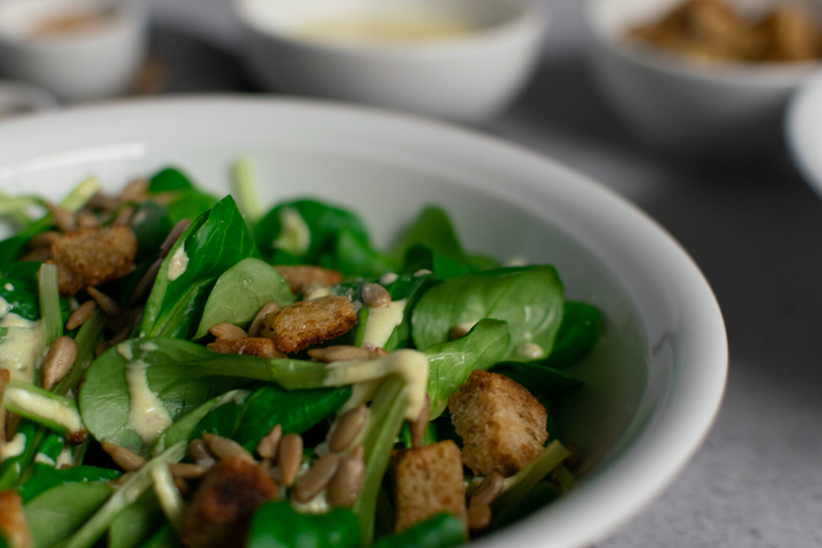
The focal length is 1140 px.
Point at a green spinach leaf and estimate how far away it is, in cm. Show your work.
Pixel: (271, 412)
Edge pixels: (193, 431), (349, 396)
Apparent size = √((349 − 193)² + (431 − 396)²) = 160 px
Real size ≈ 2.8 cm
Distance from the camera = focal length × real size ÷ apparent size = 1140 × 2.8 ÷ 160 = 19.9 cm
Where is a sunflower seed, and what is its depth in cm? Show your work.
Pixel: (347, 480)
Edge pixels: (333, 507), (361, 445)
Apparent size = √((361 − 333)² + (507 − 445)²) = 68 px
Real size ≈ 1.1 cm
Distance from the camera = focal length × real size ÷ apparent size = 1140 × 1.1 ÷ 68 = 18.4 cm
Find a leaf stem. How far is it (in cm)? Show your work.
Pixel: (49, 302)
Edge pixels: (45, 263), (50, 345)
Apparent size = √((50 − 45)² + (345 − 263)²) = 82 px
Real size ≈ 1.6 cm
Distance from the camera = focal length × real size ÷ apparent size = 1140 × 1.6 ÷ 82 = 22.2 cm
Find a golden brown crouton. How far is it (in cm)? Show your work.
Pixel: (497, 423)
Edge pixels: (471, 373), (521, 468)
Apparent size = √((521 − 471)² + (468 − 373)²) = 107 px
Real size ≈ 2.0 cm
Distance from the camera = focal length × real size ÷ apparent size = 1140 × 2.0 ÷ 107 = 21.3 cm
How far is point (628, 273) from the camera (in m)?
0.23
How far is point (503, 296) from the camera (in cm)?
23.1
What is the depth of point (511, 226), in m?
0.26
